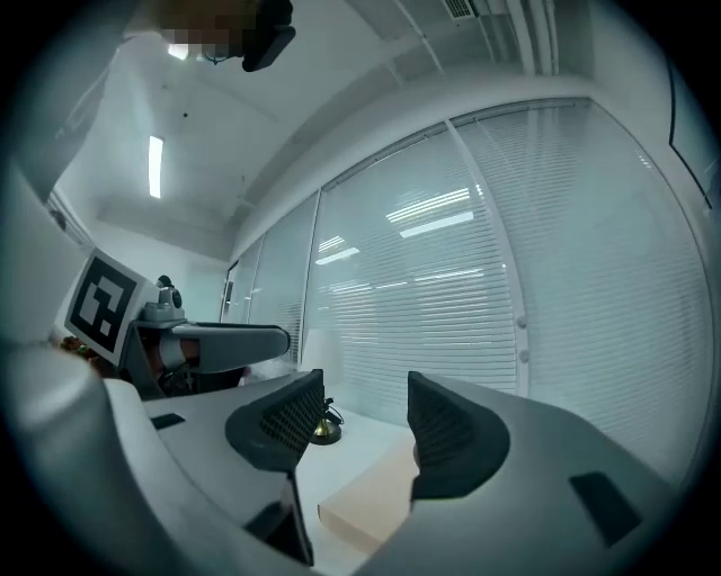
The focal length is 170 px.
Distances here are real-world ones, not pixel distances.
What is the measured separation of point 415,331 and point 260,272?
173.2 centimetres

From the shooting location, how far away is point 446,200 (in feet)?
2.228

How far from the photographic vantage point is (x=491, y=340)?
1.544 ft

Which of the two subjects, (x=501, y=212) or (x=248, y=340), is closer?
(x=248, y=340)

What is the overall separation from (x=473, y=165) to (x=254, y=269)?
7.468 ft

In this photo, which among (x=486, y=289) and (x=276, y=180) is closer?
(x=486, y=289)

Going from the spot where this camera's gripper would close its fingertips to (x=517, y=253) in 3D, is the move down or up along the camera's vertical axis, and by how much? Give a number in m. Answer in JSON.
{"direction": "up", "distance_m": 0.172}

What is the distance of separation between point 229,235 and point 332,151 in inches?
127.29

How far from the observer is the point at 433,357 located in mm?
574

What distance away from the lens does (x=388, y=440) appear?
47.0cm

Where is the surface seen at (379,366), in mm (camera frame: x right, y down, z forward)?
(74, 336, 688)

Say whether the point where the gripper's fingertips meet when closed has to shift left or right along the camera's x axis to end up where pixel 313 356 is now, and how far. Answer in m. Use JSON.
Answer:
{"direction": "left", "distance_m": 0.142}

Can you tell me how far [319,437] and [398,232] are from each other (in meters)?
0.890

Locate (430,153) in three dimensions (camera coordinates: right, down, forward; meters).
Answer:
(0.398, -0.775, 0.791)

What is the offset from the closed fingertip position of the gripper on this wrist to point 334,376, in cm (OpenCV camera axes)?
(-8.0, 22.6, 39.1)

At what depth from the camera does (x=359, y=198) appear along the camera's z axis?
103.2 centimetres

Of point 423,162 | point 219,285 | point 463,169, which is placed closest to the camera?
point 463,169

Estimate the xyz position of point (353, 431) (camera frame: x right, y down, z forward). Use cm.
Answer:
(-3.2, 54.1, 52.8)

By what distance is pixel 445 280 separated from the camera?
61.3 cm

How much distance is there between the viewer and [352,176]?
1157 mm

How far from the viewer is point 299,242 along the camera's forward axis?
4.322ft

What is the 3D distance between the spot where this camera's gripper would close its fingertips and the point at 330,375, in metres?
0.452

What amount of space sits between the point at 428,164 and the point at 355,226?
55.0 centimetres

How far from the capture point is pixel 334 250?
1031mm

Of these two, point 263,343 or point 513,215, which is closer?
point 263,343

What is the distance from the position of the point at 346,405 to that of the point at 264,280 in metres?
1.419

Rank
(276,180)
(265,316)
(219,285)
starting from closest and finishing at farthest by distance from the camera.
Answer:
1. (265,316)
2. (276,180)
3. (219,285)
